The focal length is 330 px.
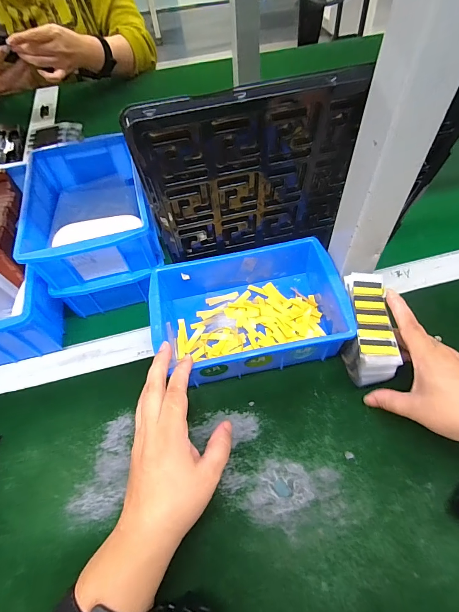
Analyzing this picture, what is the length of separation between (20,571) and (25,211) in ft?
1.14

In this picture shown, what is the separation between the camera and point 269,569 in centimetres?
26.6

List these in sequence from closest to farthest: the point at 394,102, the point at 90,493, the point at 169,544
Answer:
the point at 394,102 < the point at 169,544 < the point at 90,493

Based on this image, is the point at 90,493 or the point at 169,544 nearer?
the point at 169,544

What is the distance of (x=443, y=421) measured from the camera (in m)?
0.27

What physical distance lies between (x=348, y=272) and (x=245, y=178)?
0.14m

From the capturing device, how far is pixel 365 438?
0.32 meters

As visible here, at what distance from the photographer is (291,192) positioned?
328 mm

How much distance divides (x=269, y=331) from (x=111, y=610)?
270 mm

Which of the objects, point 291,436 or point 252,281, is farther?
point 252,281

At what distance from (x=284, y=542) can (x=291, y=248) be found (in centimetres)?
30.1

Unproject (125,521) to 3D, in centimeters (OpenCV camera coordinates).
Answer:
(-7.8, 16.2, 24.4)

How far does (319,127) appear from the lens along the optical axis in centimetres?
26.9

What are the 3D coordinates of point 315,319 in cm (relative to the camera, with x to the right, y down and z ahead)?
(10.3, 1.6, 38.2)

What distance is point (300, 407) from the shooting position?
33.9 centimetres

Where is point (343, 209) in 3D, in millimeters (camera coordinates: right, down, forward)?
(111, -93, 318)

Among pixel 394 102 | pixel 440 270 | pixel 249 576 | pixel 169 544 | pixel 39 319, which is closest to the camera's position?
pixel 394 102

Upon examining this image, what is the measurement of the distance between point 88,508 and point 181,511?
0.411ft

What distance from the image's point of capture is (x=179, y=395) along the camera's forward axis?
0.27 meters

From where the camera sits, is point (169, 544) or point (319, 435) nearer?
point (169, 544)

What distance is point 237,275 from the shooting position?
1.365ft

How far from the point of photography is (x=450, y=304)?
39.4 centimetres

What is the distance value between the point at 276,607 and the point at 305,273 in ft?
1.09
